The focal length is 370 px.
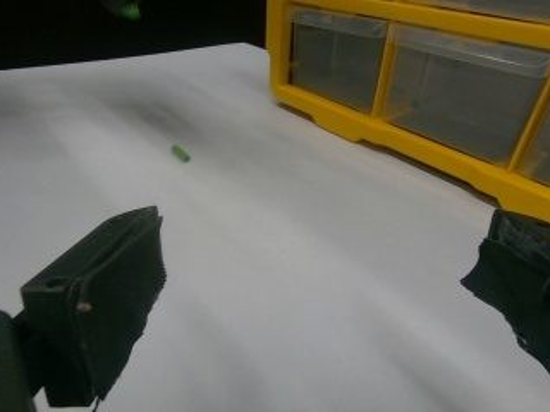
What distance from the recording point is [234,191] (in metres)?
0.28

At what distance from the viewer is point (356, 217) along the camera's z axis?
0.26 meters

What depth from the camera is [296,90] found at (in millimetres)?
394

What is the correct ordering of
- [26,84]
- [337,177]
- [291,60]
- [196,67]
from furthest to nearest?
[196,67] → [26,84] → [291,60] → [337,177]

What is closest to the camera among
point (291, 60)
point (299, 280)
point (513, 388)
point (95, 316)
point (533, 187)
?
point (95, 316)

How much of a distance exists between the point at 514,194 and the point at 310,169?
0.489 ft

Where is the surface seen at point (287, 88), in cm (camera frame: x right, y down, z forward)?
(1.4, -12.6, 39.9)

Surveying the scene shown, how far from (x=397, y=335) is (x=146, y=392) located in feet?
0.38

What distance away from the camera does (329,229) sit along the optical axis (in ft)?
0.80

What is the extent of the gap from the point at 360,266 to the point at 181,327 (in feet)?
0.34

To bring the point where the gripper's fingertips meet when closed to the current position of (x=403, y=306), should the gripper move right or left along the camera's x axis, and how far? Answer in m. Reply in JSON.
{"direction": "right", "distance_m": 0.056}

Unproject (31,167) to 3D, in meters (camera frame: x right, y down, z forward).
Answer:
(-0.192, -0.031, 0.296)

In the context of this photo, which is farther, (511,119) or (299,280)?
(511,119)

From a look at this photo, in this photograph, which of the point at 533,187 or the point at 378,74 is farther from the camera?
the point at 378,74

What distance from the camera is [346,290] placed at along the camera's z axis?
201mm

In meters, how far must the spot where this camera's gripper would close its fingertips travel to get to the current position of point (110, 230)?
0.06

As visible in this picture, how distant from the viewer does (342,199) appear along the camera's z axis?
27.3 cm

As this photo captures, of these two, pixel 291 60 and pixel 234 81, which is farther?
pixel 234 81

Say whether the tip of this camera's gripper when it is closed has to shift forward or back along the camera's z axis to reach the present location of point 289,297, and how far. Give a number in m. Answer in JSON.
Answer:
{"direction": "forward", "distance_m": 0.084}

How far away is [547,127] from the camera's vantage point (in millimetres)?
235

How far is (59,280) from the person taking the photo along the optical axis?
0.221ft

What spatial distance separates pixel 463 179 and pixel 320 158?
0.11 m

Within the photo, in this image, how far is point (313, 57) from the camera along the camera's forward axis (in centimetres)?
36.7

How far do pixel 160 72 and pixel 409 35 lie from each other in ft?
1.15

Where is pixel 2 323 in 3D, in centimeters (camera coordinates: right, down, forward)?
(-4.7, 2.0, 6.5)

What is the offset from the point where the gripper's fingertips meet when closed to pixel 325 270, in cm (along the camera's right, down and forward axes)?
(1.8, 2.8, 10.1)

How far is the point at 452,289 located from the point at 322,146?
180 millimetres
